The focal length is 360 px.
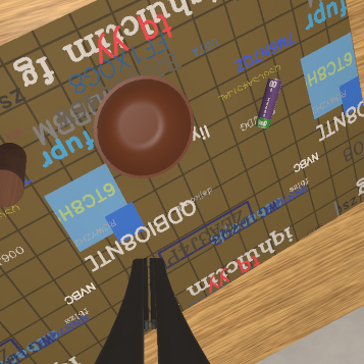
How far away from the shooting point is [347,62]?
0.41 m

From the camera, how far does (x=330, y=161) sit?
44.8cm

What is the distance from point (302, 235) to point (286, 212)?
0.148 feet

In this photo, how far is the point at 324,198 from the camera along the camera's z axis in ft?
1.53

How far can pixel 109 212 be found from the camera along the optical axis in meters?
0.36

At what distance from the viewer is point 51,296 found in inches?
14.47

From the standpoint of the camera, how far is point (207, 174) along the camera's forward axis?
390 millimetres

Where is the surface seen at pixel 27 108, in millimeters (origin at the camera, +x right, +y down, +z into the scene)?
(-136, -64, 298)

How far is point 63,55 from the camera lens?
29.6 cm

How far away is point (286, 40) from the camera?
0.37 metres

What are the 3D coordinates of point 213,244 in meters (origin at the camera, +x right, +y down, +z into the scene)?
(0.036, 0.072, 0.424)

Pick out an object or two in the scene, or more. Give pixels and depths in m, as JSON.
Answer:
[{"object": "battery", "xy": [268, 103], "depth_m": 0.373}, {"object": "cylinder", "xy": [5, 176], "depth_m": 0.234}, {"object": "bowl", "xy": [143, 126], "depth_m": 0.340}]
